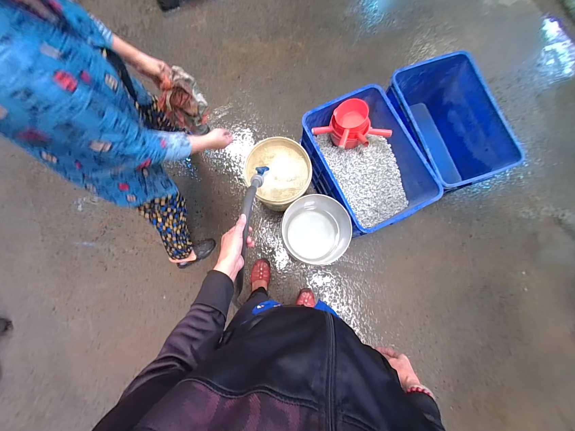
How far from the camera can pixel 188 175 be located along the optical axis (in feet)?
4.891

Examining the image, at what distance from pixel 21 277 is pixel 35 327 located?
29.3cm

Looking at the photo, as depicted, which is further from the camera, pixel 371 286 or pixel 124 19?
pixel 124 19

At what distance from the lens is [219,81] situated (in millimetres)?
1620

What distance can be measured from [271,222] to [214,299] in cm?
97.1

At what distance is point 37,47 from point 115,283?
132.5 centimetres

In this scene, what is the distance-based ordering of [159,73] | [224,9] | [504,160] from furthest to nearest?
[224,9] → [504,160] → [159,73]

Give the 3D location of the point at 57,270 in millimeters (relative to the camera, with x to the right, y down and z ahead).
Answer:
(-1339, 319, 1413)

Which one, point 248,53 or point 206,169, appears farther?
point 248,53

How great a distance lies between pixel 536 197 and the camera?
133.7cm

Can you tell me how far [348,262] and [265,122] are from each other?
997mm

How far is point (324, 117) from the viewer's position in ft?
3.908

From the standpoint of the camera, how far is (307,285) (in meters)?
1.341

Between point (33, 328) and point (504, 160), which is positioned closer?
point (504, 160)

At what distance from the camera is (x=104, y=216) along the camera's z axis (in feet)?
4.754

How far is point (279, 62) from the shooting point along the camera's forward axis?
1617mm

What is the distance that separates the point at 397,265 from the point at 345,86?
115.1 centimetres

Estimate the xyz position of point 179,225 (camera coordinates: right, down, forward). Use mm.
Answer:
(-490, 45, 1101)

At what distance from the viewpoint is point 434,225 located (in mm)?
1389

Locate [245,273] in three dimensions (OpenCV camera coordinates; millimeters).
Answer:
(-239, 331, 1395)

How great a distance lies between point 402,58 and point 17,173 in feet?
8.386

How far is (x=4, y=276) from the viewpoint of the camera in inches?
53.88

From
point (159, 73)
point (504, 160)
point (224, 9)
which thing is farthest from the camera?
point (224, 9)
